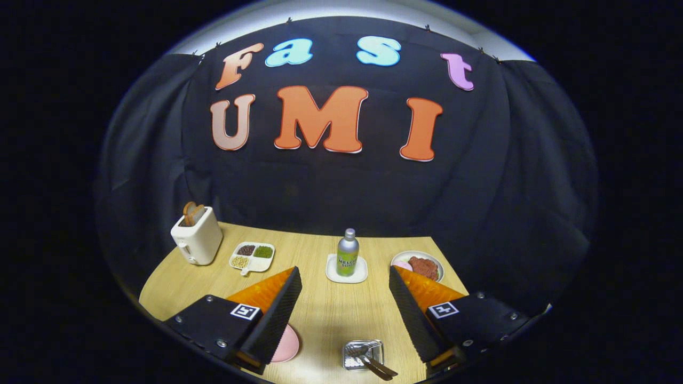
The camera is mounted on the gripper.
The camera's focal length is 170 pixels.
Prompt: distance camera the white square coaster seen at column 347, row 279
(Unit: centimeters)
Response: 48.9 centimeters

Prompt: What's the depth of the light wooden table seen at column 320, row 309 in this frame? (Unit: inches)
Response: 14.8 inches

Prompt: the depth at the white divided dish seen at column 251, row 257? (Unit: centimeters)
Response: 51.1 centimeters

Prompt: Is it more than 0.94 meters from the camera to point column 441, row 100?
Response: No

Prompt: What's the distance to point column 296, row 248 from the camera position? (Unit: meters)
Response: 0.620 meters

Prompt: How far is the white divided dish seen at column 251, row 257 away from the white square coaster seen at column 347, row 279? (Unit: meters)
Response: 0.336 meters

